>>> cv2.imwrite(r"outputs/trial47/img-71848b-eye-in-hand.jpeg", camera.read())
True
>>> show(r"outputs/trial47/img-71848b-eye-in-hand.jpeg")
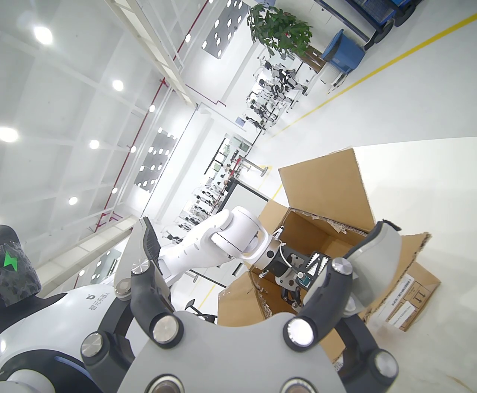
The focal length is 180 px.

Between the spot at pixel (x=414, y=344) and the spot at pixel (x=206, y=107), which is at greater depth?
The spot at pixel (x=206, y=107)
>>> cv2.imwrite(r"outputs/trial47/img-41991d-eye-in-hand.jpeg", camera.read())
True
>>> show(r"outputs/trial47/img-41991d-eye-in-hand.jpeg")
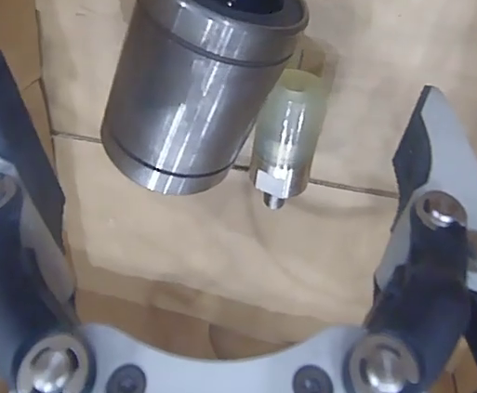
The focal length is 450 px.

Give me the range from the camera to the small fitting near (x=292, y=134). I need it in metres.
About 0.17 m
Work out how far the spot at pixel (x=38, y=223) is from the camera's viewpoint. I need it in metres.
About 0.09 m
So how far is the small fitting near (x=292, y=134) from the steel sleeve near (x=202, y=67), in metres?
About 0.06 m
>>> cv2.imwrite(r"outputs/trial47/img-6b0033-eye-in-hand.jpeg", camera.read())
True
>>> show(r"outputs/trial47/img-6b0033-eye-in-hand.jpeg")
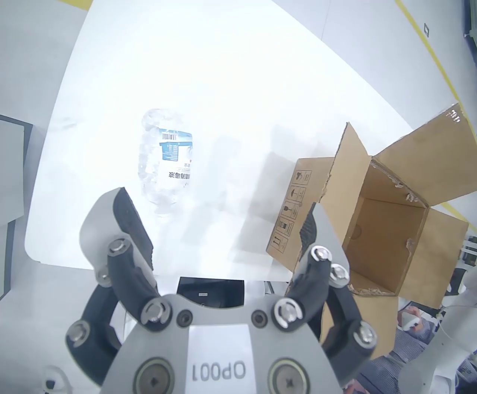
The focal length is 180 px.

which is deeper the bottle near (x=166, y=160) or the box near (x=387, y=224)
The box
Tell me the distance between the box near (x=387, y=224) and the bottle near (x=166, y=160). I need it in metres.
About 0.58 m
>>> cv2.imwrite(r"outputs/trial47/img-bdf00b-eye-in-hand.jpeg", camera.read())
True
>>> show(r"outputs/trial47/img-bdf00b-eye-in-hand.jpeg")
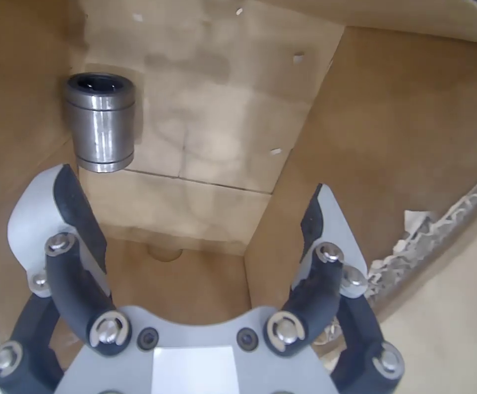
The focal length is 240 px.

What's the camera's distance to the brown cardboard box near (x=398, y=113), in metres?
About 0.14 m
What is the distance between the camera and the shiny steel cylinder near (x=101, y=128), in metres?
About 0.16 m
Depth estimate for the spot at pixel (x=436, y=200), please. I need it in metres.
About 0.11 m
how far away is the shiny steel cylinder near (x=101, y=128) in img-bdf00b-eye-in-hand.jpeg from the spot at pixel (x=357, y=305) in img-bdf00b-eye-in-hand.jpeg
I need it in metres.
About 0.18 m
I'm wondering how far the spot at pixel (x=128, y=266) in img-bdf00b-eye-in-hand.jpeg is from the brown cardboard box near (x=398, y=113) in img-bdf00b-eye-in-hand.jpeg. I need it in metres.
About 0.30 m
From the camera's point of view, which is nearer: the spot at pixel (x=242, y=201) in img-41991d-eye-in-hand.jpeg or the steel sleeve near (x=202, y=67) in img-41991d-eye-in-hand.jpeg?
The steel sleeve near (x=202, y=67) in img-41991d-eye-in-hand.jpeg
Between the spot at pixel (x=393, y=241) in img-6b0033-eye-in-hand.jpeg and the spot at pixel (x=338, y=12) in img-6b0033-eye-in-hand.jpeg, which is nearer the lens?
The spot at pixel (x=393, y=241) in img-6b0033-eye-in-hand.jpeg
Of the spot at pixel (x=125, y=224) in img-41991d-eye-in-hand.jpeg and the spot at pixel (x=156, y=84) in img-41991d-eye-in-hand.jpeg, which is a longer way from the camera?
The spot at pixel (x=125, y=224) in img-41991d-eye-in-hand.jpeg
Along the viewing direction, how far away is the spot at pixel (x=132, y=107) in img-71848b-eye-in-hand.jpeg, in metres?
About 3.64 m
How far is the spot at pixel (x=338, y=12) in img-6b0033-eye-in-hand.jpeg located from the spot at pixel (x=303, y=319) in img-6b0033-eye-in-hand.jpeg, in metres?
About 1.91 m
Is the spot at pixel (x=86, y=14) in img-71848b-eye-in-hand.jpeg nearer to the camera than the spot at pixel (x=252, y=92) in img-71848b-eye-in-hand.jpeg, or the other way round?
The spot at pixel (x=86, y=14) in img-71848b-eye-in-hand.jpeg
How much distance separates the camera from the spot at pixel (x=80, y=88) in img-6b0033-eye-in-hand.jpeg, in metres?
About 0.25 m
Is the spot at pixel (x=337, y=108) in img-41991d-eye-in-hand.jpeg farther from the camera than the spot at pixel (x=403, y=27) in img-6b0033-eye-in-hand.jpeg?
No
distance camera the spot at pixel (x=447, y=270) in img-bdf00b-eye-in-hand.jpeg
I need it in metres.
About 0.12 m
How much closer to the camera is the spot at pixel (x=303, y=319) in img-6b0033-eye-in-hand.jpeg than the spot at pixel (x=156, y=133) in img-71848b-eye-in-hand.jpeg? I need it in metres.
4.68 m
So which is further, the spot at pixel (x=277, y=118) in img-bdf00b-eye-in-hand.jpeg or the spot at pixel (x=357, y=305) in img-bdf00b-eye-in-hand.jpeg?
The spot at pixel (x=277, y=118) in img-bdf00b-eye-in-hand.jpeg
